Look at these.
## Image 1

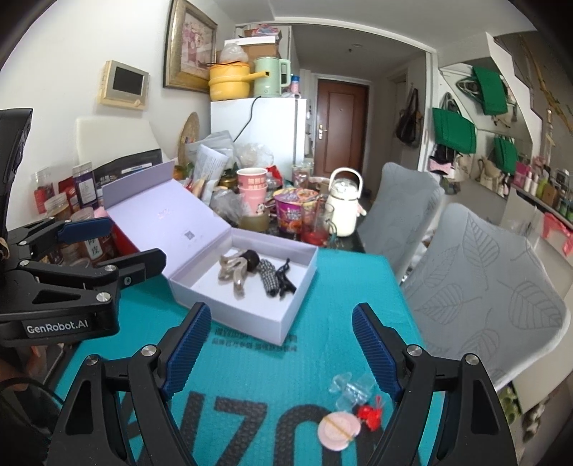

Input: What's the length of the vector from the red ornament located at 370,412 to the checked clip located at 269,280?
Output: 29.5 cm
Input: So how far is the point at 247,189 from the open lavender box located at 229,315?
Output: 36.7 cm
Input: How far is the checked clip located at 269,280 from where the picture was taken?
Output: 41.9 cm
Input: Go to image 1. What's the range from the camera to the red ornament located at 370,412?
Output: 19.9 cm
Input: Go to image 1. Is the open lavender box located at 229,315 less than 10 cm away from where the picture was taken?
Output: no
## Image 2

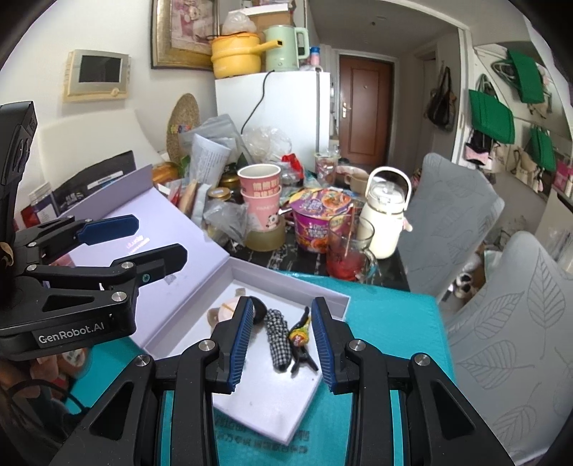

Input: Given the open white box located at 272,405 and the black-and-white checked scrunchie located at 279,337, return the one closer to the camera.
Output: the open white box
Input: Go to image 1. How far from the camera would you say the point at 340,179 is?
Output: 59.7 cm
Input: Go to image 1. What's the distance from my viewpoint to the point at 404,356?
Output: 6.8 cm
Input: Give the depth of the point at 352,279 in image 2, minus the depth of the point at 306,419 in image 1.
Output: 19.5 cm
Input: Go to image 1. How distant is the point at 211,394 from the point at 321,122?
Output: 398.3 cm
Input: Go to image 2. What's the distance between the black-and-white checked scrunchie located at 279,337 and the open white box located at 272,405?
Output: 9.7 cm
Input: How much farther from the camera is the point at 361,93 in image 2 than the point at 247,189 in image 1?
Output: 217.3 cm
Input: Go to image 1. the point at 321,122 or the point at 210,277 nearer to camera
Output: the point at 210,277
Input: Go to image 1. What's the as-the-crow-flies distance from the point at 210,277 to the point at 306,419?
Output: 33.4 cm
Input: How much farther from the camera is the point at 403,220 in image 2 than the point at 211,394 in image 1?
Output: 16.6 cm
